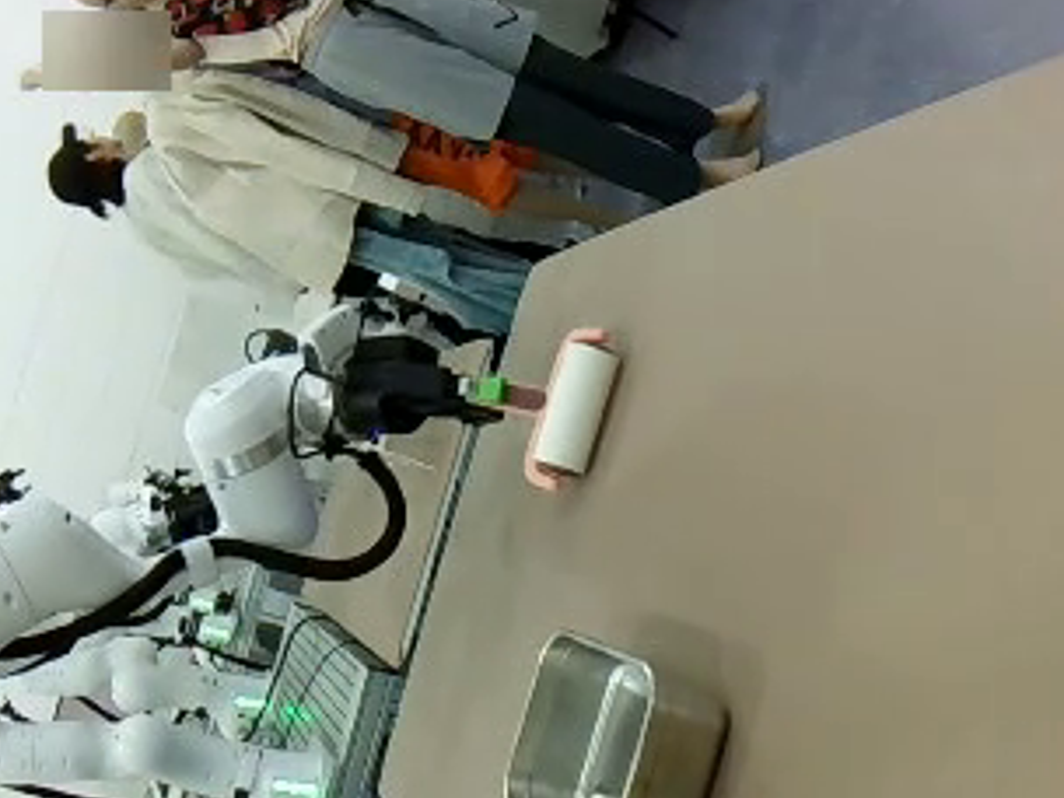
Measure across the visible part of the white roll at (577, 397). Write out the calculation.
Real size ≈ 10.8 cm
Opposite edges: (555, 471), (594, 344)
Size in pixels = sqrt((594 - 555)^2 + (471 - 344)^2) = 133 px
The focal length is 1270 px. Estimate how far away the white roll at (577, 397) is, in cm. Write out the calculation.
Distance from the camera = focal length * real size / size in pixels = 1270 * 10.8 / 133 = 103.1 cm
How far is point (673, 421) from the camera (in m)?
0.893
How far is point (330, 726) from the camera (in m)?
2.278
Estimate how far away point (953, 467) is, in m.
0.581
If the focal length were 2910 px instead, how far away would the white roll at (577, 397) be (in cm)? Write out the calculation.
Distance from the camera = focal length * real size / size in pixels = 2910 * 10.8 / 133 = 236.3 cm
